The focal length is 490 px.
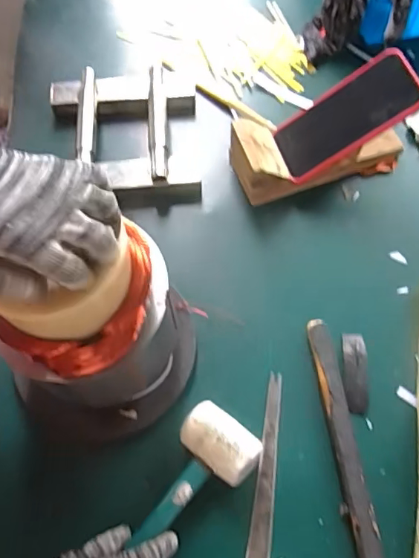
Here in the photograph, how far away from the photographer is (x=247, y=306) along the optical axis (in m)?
0.547

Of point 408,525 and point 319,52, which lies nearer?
point 408,525

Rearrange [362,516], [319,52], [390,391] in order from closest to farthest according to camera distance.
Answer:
[362,516]
[390,391]
[319,52]

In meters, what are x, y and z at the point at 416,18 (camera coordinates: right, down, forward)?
(0.285, -0.359, 0.685)

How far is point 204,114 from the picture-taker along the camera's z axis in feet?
2.193

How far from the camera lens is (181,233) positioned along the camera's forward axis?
0.599 meters

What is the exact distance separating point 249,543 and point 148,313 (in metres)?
0.235

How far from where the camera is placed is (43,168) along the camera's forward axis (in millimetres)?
309

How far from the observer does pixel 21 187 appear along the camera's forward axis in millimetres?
296

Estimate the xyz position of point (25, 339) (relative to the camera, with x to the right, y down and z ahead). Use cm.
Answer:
(-13.7, 4.5, 35.8)

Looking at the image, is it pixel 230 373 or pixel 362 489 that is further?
pixel 230 373

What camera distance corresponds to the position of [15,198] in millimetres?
292

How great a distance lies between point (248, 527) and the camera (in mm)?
451

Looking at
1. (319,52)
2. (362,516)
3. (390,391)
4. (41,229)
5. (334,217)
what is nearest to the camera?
(41,229)

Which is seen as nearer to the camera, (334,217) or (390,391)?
(390,391)

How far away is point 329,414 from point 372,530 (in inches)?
4.18

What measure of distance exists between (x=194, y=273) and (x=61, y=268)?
0.947 ft

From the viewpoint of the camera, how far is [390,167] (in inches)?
24.41

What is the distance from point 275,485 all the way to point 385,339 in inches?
7.62

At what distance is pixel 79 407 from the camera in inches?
19.54

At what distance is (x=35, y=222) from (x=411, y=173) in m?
0.507

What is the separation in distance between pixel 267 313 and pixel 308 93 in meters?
0.334

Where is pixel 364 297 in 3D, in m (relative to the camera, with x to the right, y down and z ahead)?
(0.173, 0.021, 0.554)
